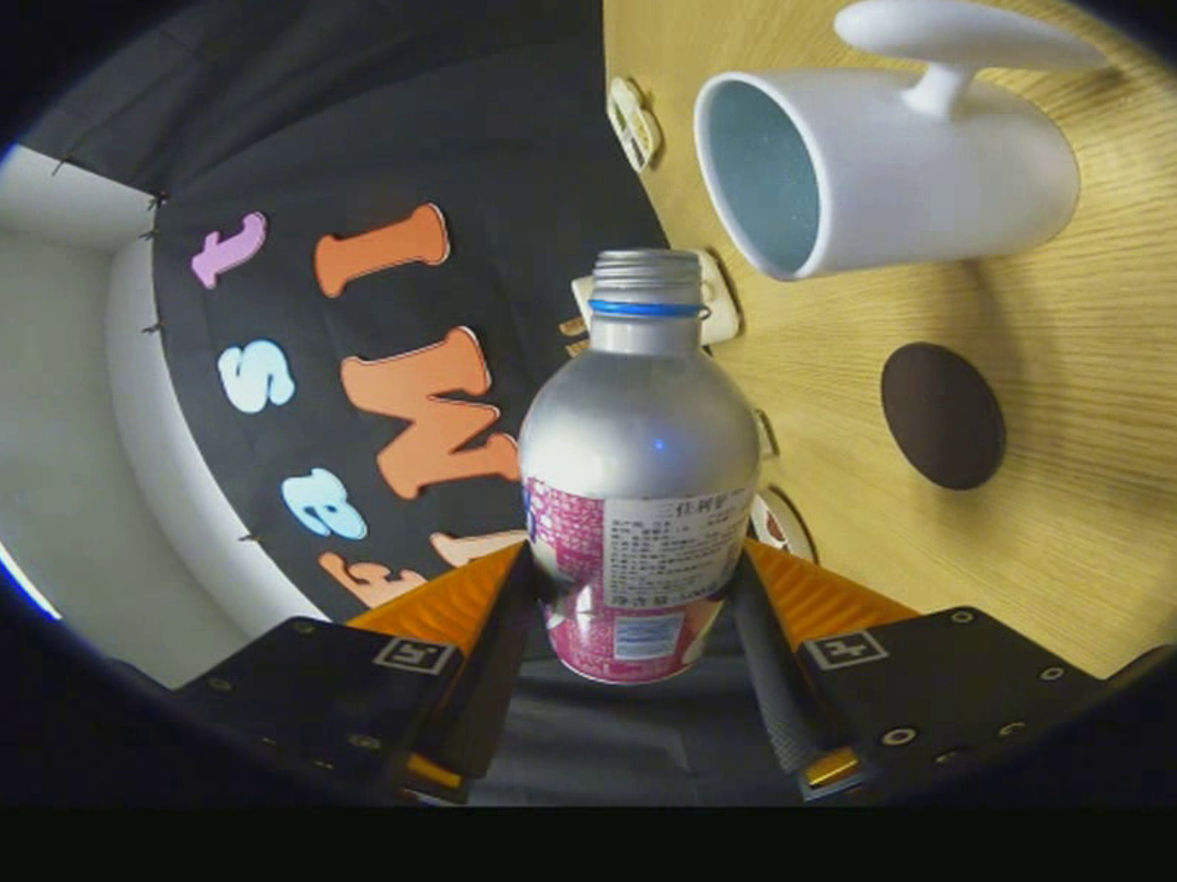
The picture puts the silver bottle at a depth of 98 mm.
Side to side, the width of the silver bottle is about 56 mm.
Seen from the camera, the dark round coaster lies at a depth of 236 mm.
